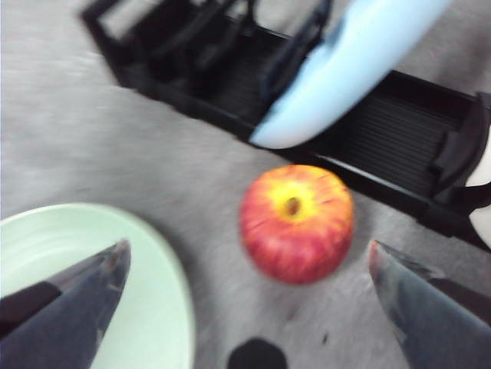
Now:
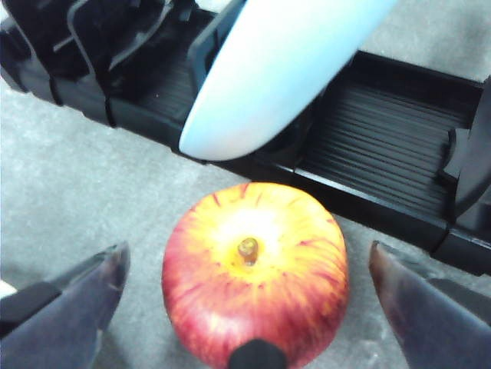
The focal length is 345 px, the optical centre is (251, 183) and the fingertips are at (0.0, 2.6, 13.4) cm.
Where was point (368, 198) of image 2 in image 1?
[375, 179]
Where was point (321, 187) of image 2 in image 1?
[342, 169]
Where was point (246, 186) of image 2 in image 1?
[291, 166]
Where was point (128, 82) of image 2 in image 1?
[204, 85]
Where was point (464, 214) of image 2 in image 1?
[440, 193]
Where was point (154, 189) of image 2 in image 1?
[222, 164]
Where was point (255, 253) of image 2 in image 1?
[296, 206]
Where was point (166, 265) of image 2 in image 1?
[244, 210]
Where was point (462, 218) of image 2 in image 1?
[438, 196]
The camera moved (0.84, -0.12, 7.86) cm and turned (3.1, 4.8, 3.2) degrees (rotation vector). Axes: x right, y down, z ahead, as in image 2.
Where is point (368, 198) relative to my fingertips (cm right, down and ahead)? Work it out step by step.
Same point in image 1: (375, 179)
Lens distortion: small
Without the rotation = (375, 179) rotated by (-3.1, -4.8, -3.2) degrees = (343, 192)
Disparity in x = 343 - 368 = -25 px
Pixels from centre = 343 - 251 = 92 px
Depth = (focal length * move right - pixels from centre * move ahead) / disparity = (345 * 0.84 - 92 * 7.86) / (-25) = (289.8 - 723.12) / (-25) = -433.32 / (-25) = 17.3 cm
Right of the camera = (x - centre x) * depth / focal length = (368 - 251) * 17.3 / 345 = 5.9 cm
Down from the camera = (y - centre y) * depth / focal length = (198 - 183) * 17.3 / 345 = 0.8 cm
From the fingertips = (right, down, depth) - fingertips = (5.9, 0.8, 17.3) - (0.0, 2.6, 13.4) = (5.9, -1.8, 3.9) cm
Between the fingers? no
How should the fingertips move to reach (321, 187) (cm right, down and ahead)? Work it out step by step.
Same point in image 1: (342, 169)
Lens distortion: small
Without the rotation = (342, 169) rotated by (-3.1, -4.8, -3.2) degrees = (311, 184)
Disparity in x = 311 - 321 = -10 px
Pixels from centre = 311 - 251 = 60 px
Depth = (focal length * move right - pixels from centre * move ahead) / disparity = (345 * 0.84 - 60 * 7.86) / (-10) = (289.8 - 471.6) / (-10) = -181.8 / (-10) = 18.2 cm
Right of the camera = (x - centre x) * depth / focal length = (321 - 251) * 18.2 / 345 = 3.7 cm
Down from the camera = (y - centre y) * depth / focal length = (187 - 183) * 18.2 / 345 = 0.2 cm
From the fingertips = (right, down, depth) - fingertips = (3.7, 0.2, 18.2) - (0.0, 2.6, 13.4) = (3.7, -2.4, 4.8) cm
Between the fingers? no
